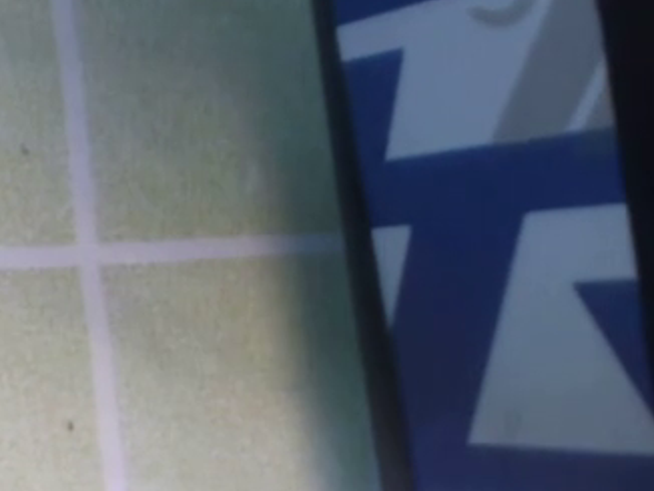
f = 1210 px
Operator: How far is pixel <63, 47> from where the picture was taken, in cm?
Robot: 15.8
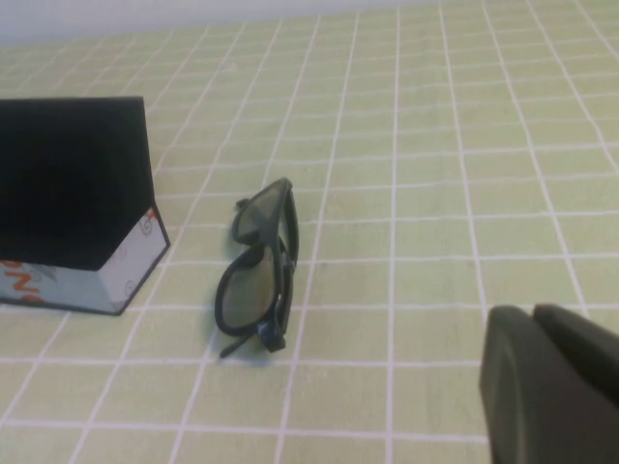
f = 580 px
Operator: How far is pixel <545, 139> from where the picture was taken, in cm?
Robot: 44.0
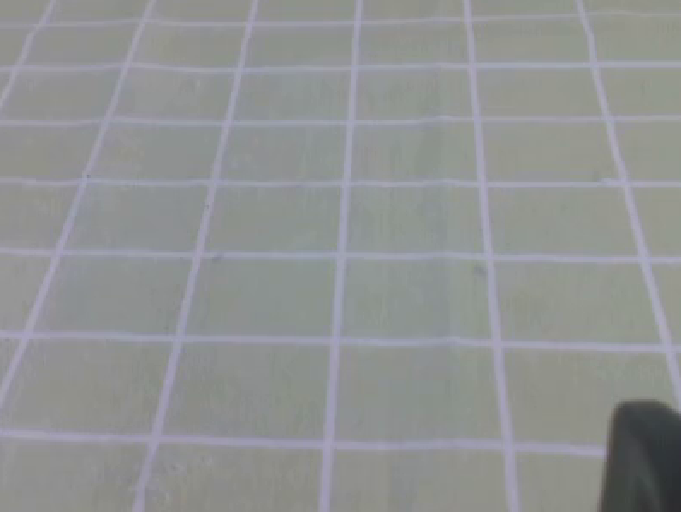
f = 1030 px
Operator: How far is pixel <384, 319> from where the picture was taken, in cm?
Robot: 32.3
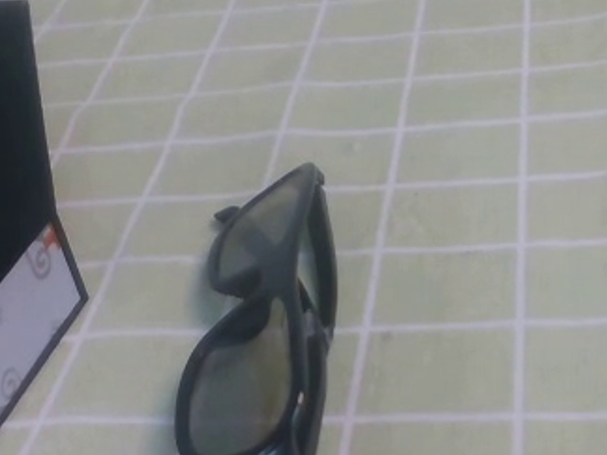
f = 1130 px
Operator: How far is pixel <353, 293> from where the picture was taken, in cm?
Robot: 37.8
